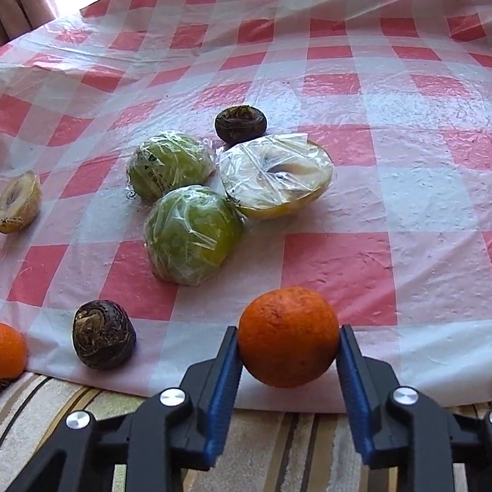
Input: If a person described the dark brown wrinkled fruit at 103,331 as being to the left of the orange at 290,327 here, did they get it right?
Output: yes
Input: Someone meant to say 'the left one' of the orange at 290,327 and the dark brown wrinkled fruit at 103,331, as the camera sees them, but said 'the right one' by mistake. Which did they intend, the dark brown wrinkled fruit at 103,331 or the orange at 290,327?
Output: the dark brown wrinkled fruit
